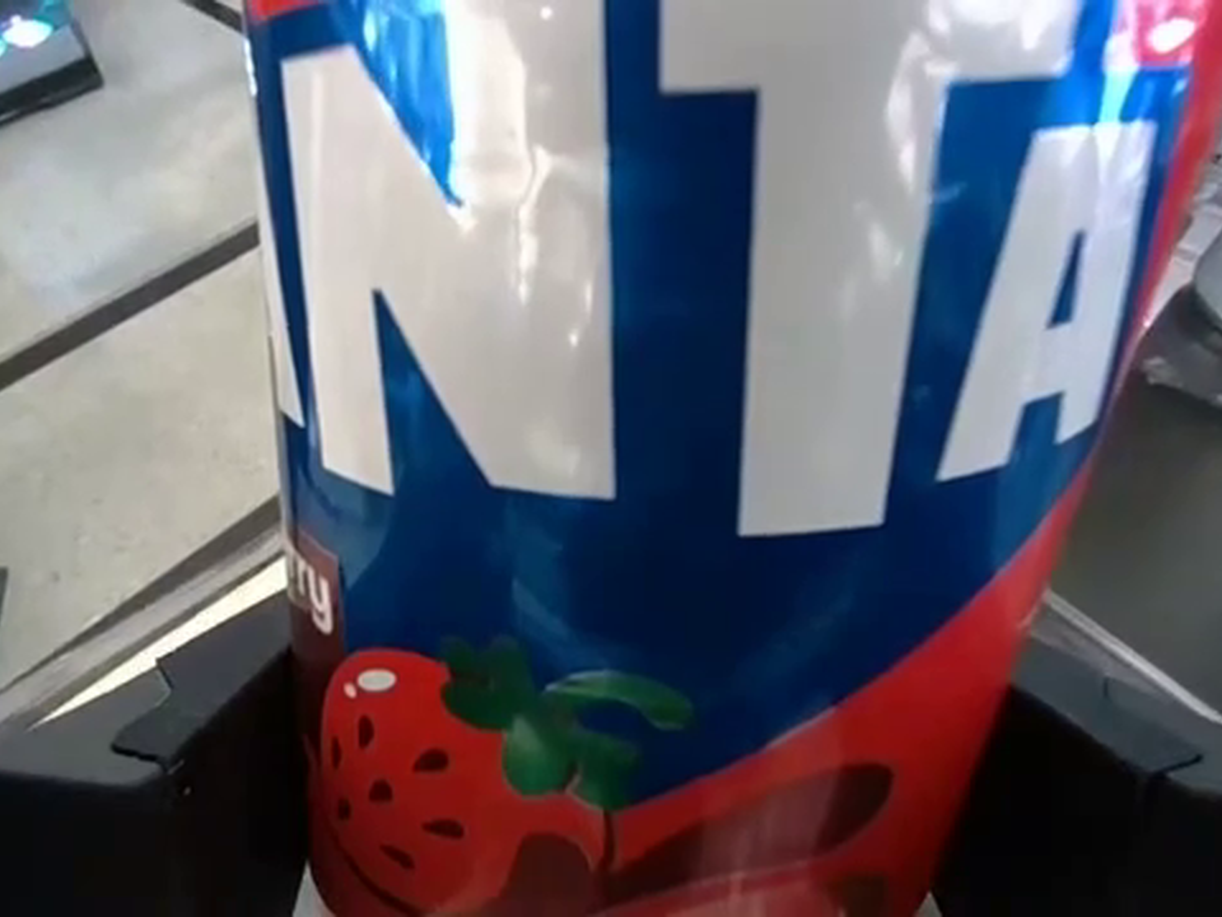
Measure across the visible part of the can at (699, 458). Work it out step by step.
True size ≈ 6.2 cm
Endpoints: (278, 458), (1090, 458)
Apparent size = 1090 - 278 = 812 px
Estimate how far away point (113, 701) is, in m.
0.07
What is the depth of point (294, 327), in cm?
6.1
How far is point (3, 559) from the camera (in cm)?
120.1
